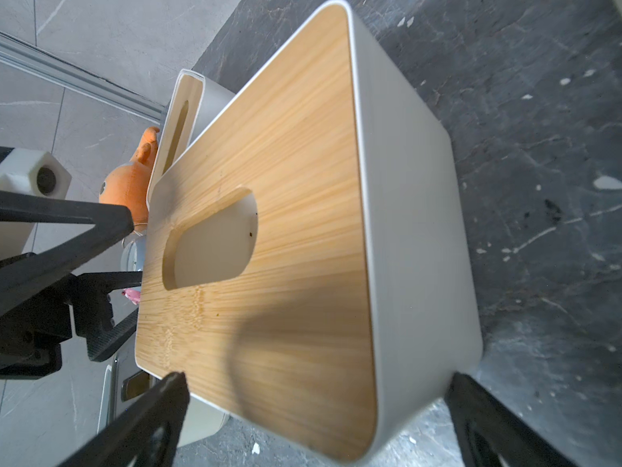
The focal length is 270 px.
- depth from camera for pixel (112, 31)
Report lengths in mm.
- About 506mm.
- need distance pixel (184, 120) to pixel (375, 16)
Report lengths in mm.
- It comes to 249mm.
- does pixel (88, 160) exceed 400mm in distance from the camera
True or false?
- True.
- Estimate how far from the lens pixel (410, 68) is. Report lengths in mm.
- Somewhere near 172mm.
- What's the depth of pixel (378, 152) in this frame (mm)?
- It's about 80mm away.
